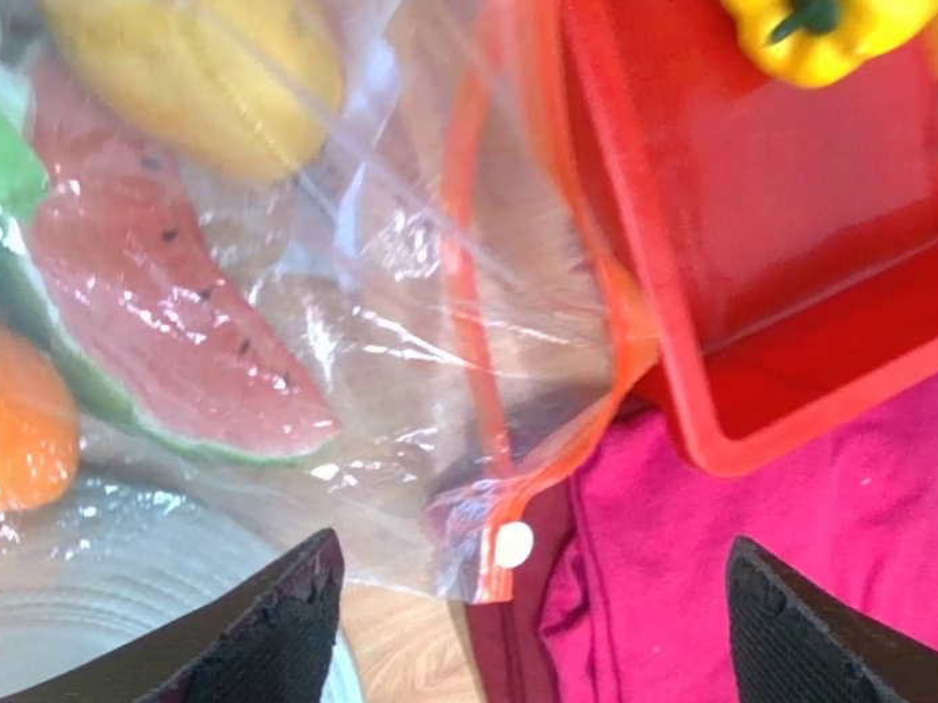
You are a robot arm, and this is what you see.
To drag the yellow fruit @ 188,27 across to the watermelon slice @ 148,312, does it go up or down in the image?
Down
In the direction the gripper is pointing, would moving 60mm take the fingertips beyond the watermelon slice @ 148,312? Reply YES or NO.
NO
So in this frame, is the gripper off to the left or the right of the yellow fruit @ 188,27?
Right
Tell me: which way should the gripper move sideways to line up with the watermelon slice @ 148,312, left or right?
Left
